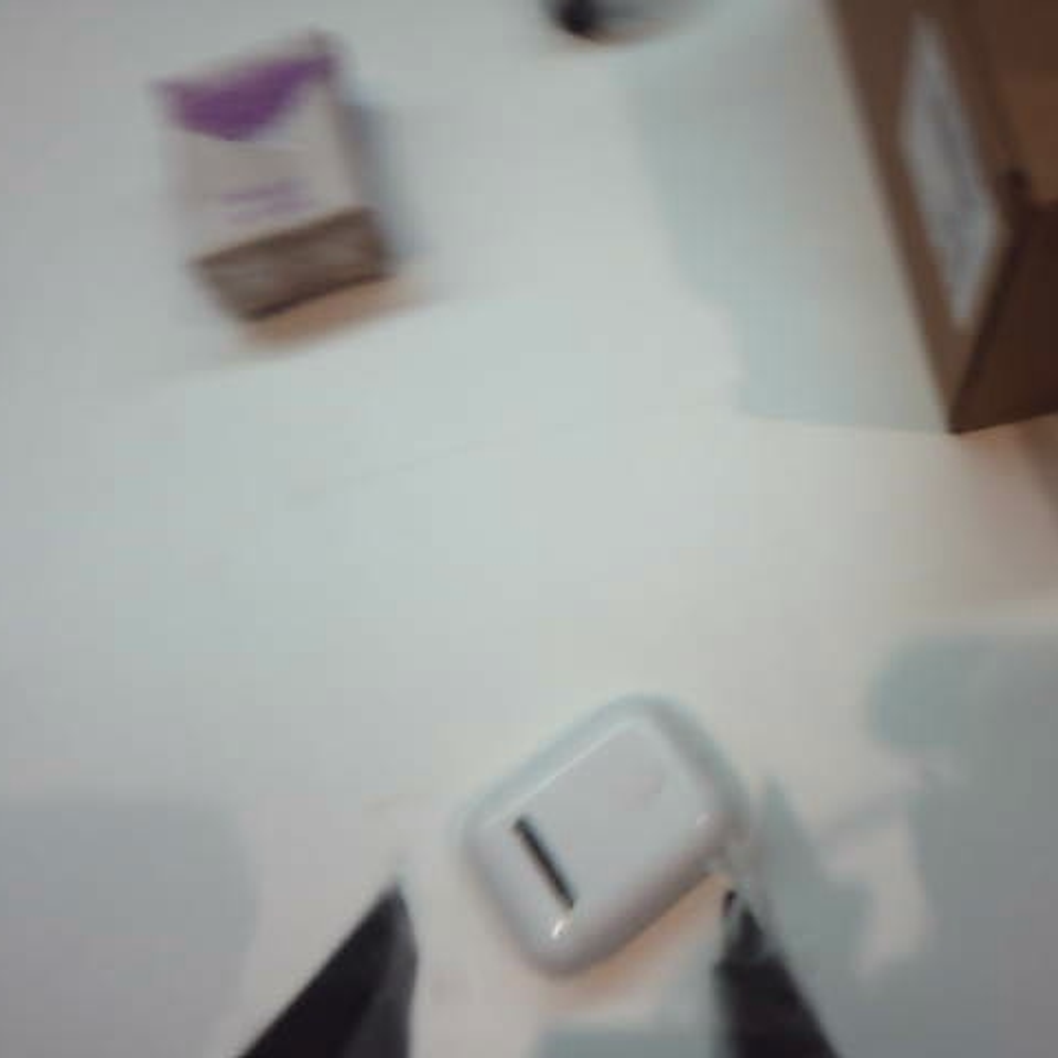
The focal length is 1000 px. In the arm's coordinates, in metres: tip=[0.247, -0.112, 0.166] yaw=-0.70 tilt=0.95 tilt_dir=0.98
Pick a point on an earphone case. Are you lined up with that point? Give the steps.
Earphone case: at (598, 832)
Spot straight below the gripper: (712, 973)
Offset right in the picture ≈ -0.023 m
Offset up in the picture ≈ 0.028 m
Picture right, in the arm's axes = (cos(yaw), sin(yaw)) = (cos(-0.70), sin(-0.70)) = (0.765, -0.644)
Picture up, in the arm's axes = (-sin(yaw), cos(yaw)) = (0.644, 0.765)
Move = offset right × picture right + offset up × picture up = -0.023 × (0.765, -0.644) + 0.028 × (0.644, 0.765) = (0.000, 0.036) m
New position = tip + move = (0.247, -0.112) + (0.000, 0.036) = (0.247, -0.076) m
Distance to move = √(0.000² + 0.036²) = 0.036 m
Lined up (within 0.02 m)? 0.036 ≥ 0.02, so no
